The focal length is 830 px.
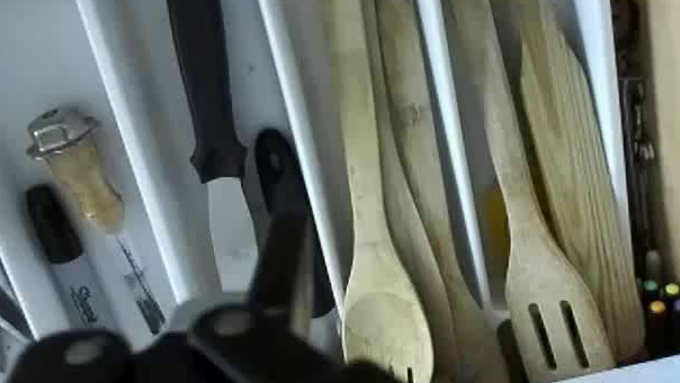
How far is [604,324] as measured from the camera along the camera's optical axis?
53.4 centimetres

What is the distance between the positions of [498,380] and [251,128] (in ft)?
0.77

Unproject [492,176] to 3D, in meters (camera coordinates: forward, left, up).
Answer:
(0.526, -0.098, 0.010)

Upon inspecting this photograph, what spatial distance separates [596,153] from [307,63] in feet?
0.60

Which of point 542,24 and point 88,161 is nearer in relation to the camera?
point 542,24

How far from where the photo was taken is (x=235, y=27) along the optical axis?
1.637 feet

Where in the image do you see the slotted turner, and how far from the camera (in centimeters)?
(546, 269), 51.9 centimeters

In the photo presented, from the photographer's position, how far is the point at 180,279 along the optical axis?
0.53 m

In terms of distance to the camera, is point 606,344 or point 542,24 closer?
point 542,24

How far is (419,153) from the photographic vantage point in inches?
20.02

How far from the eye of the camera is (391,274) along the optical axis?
51.7 cm

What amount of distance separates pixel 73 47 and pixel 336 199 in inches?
7.18

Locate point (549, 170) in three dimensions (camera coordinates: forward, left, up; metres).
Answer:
(0.506, -0.130, 0.013)

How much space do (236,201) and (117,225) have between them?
76mm

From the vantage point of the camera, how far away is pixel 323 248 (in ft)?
1.73

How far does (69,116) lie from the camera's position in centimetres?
50.6

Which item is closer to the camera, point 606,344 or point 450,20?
point 450,20

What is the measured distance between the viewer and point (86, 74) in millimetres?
501
